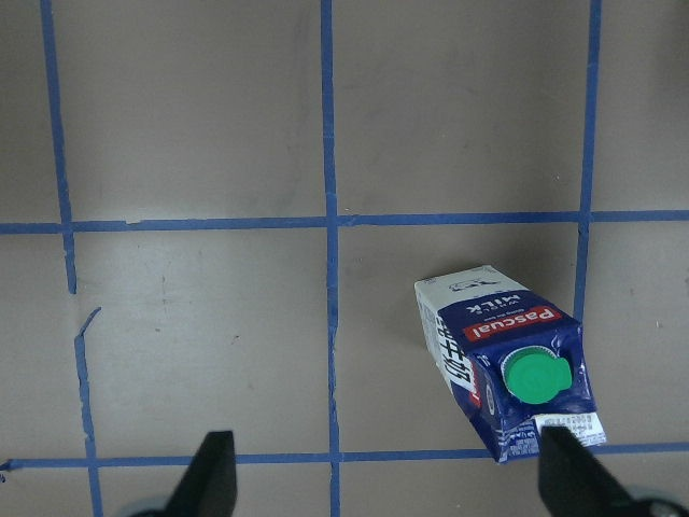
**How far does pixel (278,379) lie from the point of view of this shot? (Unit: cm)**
48.6 cm.

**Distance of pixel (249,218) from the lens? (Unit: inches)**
18.1 in.

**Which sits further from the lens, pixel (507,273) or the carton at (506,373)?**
Pixel (507,273).

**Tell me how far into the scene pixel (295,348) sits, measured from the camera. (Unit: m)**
0.481 m.

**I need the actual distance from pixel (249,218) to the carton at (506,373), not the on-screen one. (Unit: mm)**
270 mm.

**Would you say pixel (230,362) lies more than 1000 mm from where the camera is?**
Nope.

